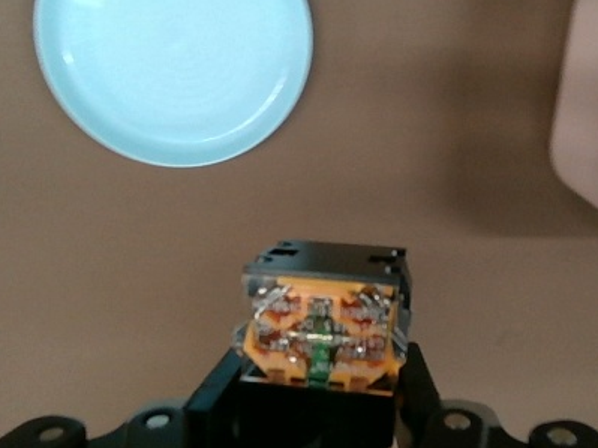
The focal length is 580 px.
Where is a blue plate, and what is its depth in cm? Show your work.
Position in the image: (174, 29)
Edge pixels: (33, 31), (312, 31)
Size in pixels = 312 - 33 = 279 px
Real size: about 18.9 cm
Depth = focal length * real size / size in pixels = 580 * 18.9 / 279 = 39.3 cm
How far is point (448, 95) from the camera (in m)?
0.48
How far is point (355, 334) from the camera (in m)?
0.12
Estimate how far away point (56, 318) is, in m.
0.47
